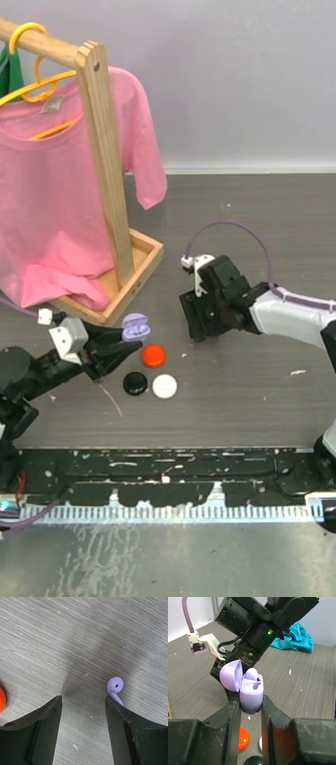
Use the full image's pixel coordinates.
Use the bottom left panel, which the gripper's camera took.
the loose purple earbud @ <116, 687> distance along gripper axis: 0.2 inches.
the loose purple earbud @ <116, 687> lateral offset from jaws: Right by 1.3 inches.
